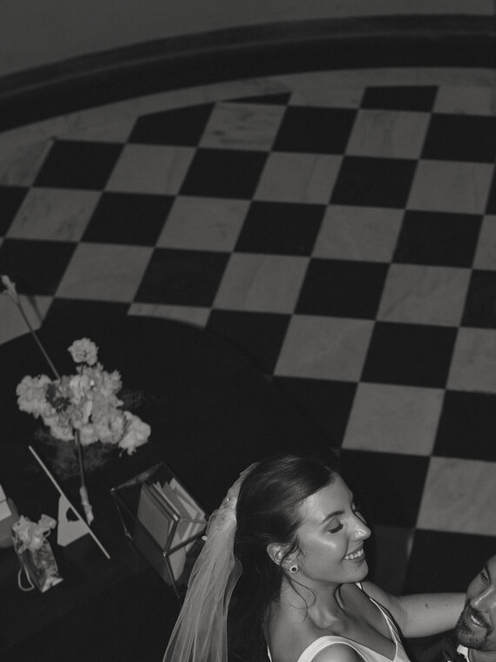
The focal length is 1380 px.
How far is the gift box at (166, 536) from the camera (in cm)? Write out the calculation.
Endpoints: (114, 489), (187, 580)
Actual size ≈ 34.8 cm
Size in the image = √((187 - 114)² + (580 - 489)²) = 117 px
Distance from the camera = focal length · actual size / size in the image = 1380 · 34.8 / 117 = 410.5 cm
